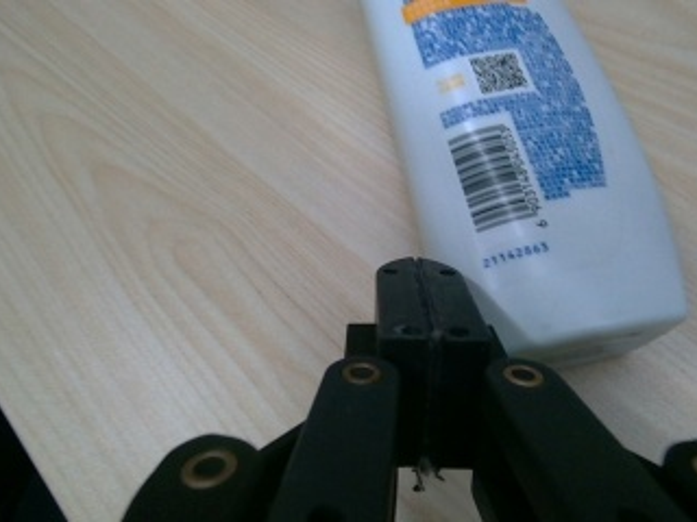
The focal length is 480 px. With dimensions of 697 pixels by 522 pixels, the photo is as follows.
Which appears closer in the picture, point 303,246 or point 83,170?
point 303,246

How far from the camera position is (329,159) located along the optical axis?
6.33 inches

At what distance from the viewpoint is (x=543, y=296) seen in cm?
9.9

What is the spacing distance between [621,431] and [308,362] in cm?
8.2

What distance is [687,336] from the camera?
11.7cm

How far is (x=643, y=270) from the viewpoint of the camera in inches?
3.88

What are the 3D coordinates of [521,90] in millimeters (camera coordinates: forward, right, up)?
(115, 43, 42)

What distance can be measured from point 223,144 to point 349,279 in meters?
0.073

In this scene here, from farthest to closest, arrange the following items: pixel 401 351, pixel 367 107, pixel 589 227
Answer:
pixel 367 107
pixel 589 227
pixel 401 351

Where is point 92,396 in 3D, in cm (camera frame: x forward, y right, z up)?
(14.4, -7.6, -4.1)

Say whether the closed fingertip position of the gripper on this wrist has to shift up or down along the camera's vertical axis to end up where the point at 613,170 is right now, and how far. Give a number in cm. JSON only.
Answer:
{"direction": "up", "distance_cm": 2.7}

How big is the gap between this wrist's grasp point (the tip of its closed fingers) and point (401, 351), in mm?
39

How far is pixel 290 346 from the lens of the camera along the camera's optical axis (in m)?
0.138

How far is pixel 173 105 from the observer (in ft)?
0.609

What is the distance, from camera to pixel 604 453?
52mm

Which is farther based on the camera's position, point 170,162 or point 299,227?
point 170,162

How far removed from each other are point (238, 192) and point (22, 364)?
0.285 ft

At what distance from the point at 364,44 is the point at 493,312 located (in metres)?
0.125

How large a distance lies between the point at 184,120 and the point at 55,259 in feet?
0.221

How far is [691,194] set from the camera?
132 mm

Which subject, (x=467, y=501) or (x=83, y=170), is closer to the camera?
(x=467, y=501)

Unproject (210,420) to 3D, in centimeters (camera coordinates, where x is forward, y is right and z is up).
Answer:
(13.4, -3.9, -4.5)

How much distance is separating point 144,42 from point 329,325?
153 millimetres

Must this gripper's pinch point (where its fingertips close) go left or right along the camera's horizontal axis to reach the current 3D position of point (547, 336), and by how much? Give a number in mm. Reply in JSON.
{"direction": "right", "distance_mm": 29}

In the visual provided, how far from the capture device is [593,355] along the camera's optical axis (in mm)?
111

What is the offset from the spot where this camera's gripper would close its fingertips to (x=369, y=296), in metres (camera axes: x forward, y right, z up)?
(0.027, -0.007, -0.004)

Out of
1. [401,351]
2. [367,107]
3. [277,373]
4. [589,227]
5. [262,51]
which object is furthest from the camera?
[262,51]
